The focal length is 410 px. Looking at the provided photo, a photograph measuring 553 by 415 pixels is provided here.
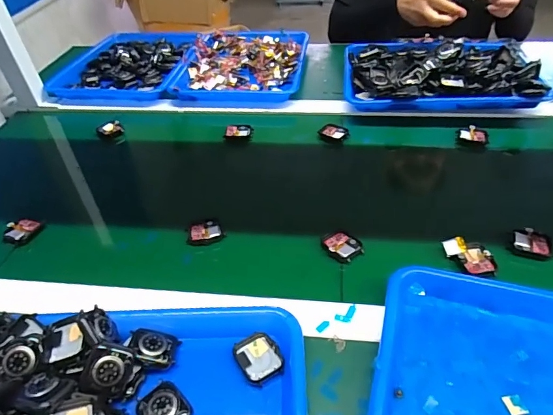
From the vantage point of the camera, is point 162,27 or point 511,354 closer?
point 511,354

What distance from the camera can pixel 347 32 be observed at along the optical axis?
98.0 cm

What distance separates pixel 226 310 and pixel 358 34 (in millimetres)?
818

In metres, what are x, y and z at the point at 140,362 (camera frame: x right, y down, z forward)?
(-0.122, 0.139, 0.368)

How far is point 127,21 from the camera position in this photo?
213.5 cm

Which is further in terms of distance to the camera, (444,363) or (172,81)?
(172,81)

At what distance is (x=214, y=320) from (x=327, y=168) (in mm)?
344

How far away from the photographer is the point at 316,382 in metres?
0.369

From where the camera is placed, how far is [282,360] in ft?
1.226

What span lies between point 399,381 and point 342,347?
59 millimetres

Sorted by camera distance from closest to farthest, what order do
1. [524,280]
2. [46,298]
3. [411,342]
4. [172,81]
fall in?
[411,342], [524,280], [46,298], [172,81]

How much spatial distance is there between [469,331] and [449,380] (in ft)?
0.195

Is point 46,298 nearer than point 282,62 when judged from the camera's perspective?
Yes

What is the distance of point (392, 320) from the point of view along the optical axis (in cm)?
38.1

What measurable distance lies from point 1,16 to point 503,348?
85.6 cm

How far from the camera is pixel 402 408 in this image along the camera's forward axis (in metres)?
0.340

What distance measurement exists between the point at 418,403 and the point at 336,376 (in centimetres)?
7.2

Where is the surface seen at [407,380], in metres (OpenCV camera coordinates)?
(0.115, 0.151, 0.359)

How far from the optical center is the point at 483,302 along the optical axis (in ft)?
1.360

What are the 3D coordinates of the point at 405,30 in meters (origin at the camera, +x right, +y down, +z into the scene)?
(0.291, -0.400, 0.927)

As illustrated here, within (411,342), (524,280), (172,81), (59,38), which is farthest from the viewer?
(59,38)

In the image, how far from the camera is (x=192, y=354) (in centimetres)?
38.7

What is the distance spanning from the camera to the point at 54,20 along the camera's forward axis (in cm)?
172.5
